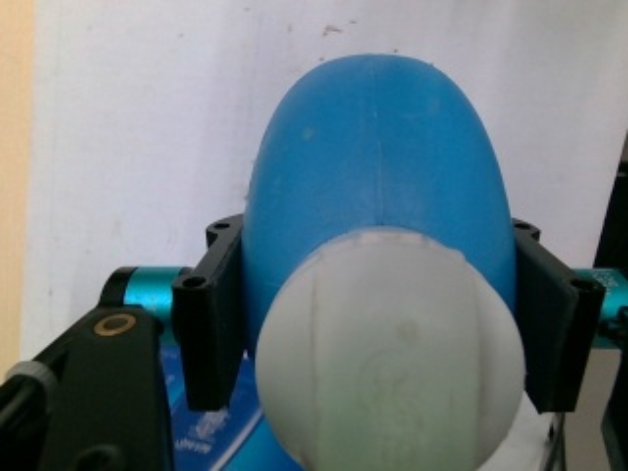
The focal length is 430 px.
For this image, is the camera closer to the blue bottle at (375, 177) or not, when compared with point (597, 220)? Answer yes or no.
Yes.
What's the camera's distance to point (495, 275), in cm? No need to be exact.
It's roughly 8 centimeters from the lens.
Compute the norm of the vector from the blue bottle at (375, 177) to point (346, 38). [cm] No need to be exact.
Estimated: 30 centimeters.
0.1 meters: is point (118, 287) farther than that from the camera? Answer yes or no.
No.
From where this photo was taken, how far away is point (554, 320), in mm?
It's 78 millimeters away.
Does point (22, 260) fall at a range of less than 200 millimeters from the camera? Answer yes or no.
No.
